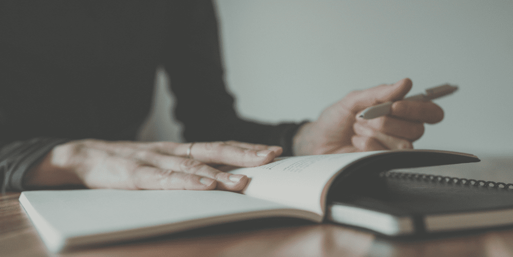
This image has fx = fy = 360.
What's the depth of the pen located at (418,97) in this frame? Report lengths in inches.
12.6
